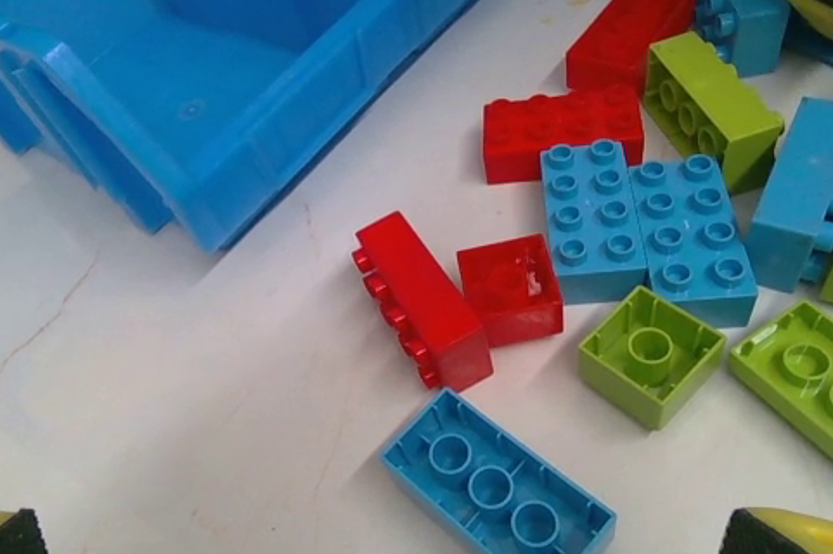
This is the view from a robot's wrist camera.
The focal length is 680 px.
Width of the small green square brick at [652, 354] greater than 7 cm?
No
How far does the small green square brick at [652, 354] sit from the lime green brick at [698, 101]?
10.2 cm
